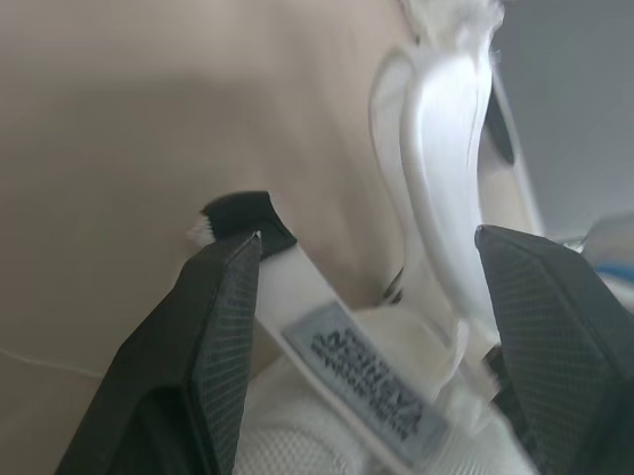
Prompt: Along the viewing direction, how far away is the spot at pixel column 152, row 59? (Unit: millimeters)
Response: 106 mm

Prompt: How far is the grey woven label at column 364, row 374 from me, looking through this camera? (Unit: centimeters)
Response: 9.4 cm

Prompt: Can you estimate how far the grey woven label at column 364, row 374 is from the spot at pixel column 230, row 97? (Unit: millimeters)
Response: 82 mm

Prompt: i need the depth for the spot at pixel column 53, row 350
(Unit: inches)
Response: 3.0 in

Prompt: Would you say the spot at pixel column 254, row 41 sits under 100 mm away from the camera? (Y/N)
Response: N

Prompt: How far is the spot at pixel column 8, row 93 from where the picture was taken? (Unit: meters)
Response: 0.079 m

